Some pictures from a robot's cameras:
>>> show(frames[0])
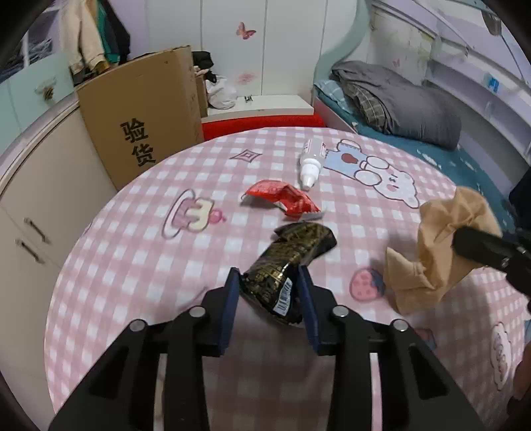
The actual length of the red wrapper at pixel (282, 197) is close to 6.2 cm.
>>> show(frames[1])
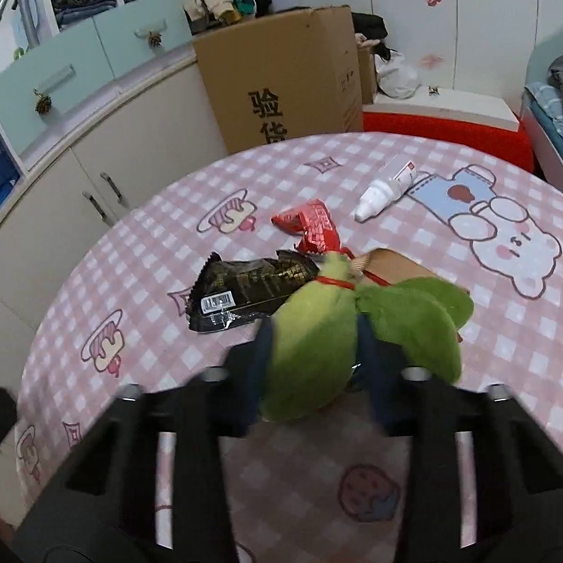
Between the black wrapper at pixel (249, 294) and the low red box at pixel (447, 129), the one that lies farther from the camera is the low red box.
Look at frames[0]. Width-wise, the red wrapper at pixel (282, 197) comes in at 2.0 cm.
